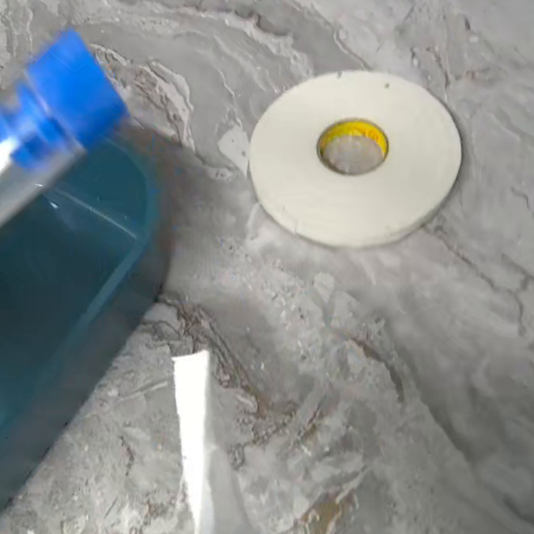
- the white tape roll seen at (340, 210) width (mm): 122
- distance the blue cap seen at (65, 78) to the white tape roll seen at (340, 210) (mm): 253
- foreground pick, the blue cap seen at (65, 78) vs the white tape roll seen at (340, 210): blue cap
